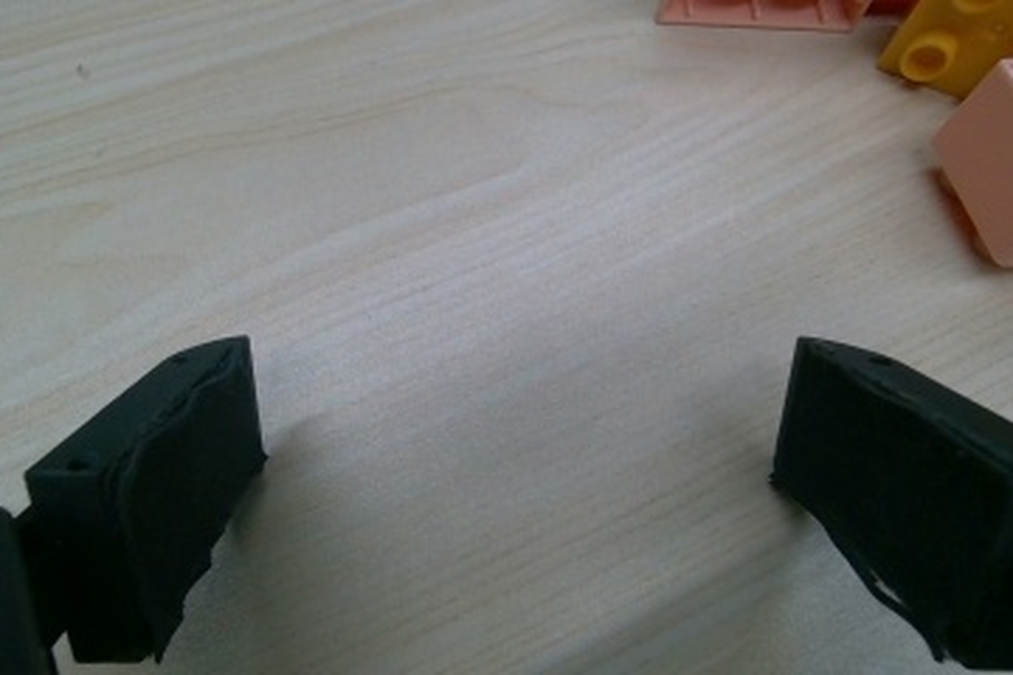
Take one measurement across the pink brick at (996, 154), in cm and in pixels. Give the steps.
True size ≈ 3.5 cm
Endpoints: (996, 66), (996, 262)
Size in pixels = 262 − 66 = 196 px
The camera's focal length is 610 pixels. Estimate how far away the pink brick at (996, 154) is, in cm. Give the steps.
Distance = focal length × true size / size in pixels = 610 × 3.5 / 196 = 10.9 cm
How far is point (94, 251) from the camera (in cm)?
12.3
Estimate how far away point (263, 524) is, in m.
0.098
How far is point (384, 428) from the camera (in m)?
0.105
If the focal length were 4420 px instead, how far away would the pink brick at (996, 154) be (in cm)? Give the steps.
Distance = focal length × true size / size in pixels = 4420 × 3.5 / 196 = 78.9 cm
